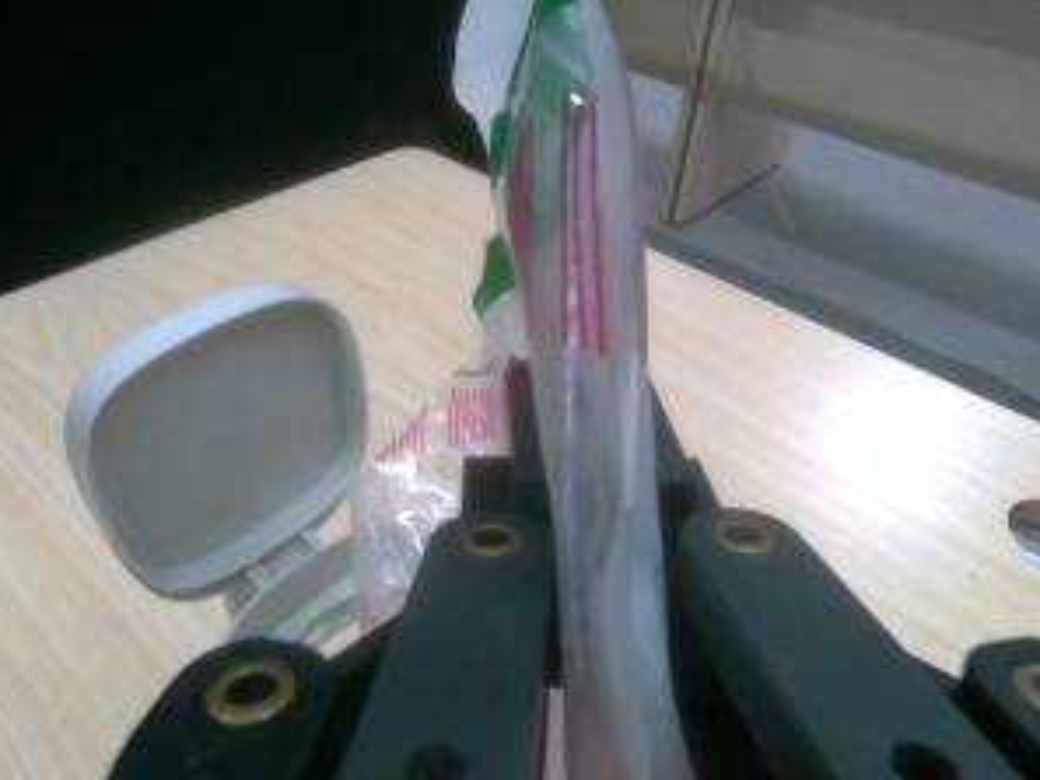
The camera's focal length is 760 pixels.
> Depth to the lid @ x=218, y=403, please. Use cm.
About 18.1 cm.
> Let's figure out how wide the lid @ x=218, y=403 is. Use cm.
Something like 7.4 cm.
